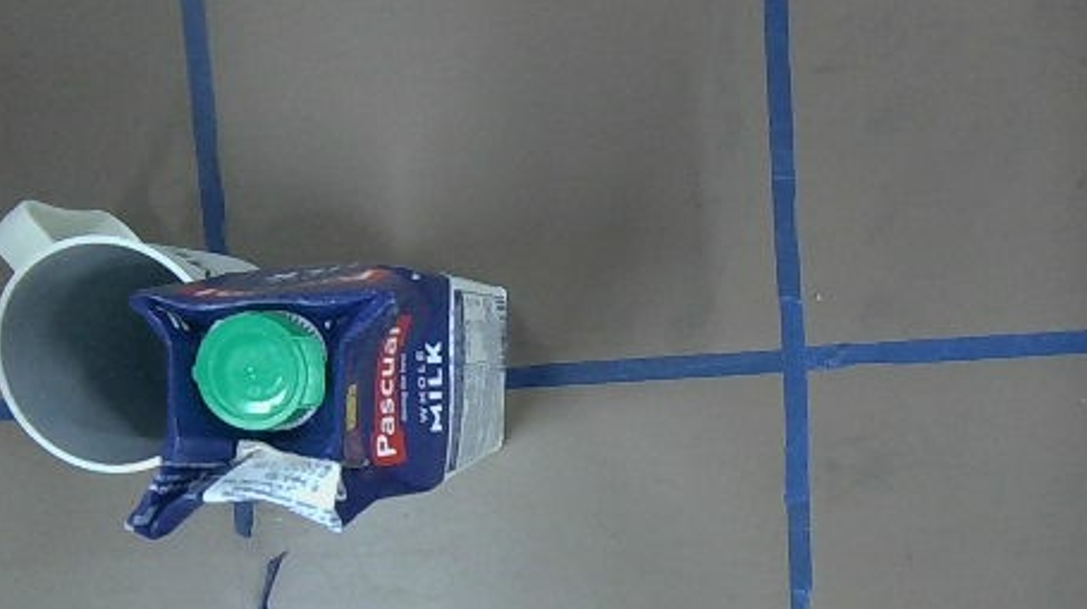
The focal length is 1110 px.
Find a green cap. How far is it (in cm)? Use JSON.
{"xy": [259, 371], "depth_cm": 28.9}
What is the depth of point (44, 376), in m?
0.41
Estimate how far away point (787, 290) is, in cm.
47.7
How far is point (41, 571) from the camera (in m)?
0.50
